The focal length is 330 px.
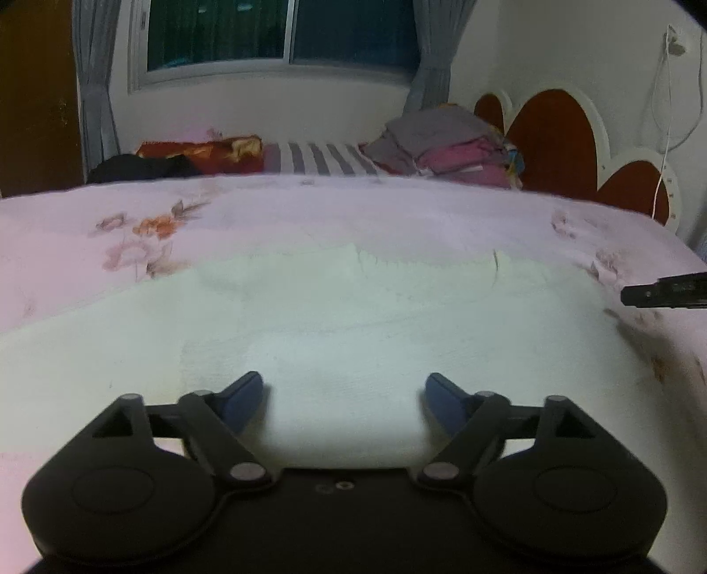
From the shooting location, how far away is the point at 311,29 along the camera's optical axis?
51.82 inches

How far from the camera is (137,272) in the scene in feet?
0.770

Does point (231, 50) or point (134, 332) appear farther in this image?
point (231, 50)

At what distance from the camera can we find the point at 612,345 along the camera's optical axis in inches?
8.99

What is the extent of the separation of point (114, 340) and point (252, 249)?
140 millimetres

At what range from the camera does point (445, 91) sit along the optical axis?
157.7 cm

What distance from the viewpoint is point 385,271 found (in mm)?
272

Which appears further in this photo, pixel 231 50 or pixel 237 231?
pixel 231 50

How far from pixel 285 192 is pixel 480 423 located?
1.155 ft

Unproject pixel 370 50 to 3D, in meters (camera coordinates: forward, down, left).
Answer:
(1.446, -1.399, -0.133)

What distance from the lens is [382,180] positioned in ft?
1.541

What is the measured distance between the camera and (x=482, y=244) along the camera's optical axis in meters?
0.337

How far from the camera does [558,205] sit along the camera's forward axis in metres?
0.510

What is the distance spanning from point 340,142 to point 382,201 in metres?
1.532

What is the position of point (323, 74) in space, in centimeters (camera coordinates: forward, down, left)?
(148.1, -122.5, 12.7)

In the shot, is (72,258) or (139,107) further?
(139,107)

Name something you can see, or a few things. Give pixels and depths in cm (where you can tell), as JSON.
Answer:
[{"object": "striped pillow", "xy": [321, 159], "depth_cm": 141.9}, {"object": "pale cloth", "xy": [335, 317], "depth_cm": 22.1}, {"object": "scalloped headboard", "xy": [552, 136], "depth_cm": 112.8}, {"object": "bed", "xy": [274, 216], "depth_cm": 32.6}, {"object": "dark window", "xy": [283, 30]}]

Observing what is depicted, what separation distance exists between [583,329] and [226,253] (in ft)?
1.064
